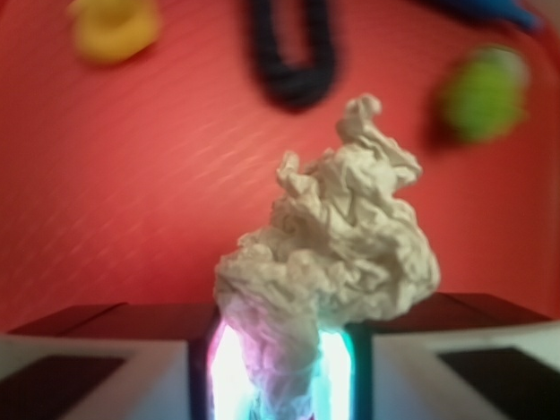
<question>What's the distance from my viewpoint to the surface at (187, 90)?
A. 13.4 centimetres B. 9.4 centimetres</question>
<answer>A</answer>
<question>depth from camera for the surface at (39, 295)
A. 18.8 centimetres B. 31.2 centimetres C. 51.7 centimetres D. 11.4 centimetres</question>
<answer>D</answer>
<question>What is the true 3D distance from the surface at (503, 136) to the surface at (538, 166)?
A. 4.5 centimetres B. 3.2 centimetres</question>
<answer>A</answer>
